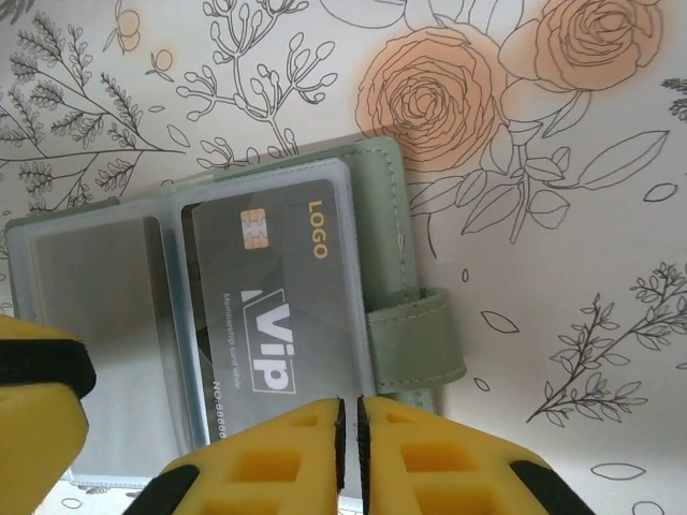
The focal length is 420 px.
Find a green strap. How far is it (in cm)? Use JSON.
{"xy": [413, 335], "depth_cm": 10.6}
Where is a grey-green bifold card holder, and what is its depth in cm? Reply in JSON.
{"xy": [232, 297], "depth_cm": 12.3}
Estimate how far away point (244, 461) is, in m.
0.07
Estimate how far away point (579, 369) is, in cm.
10.4
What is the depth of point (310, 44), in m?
0.12
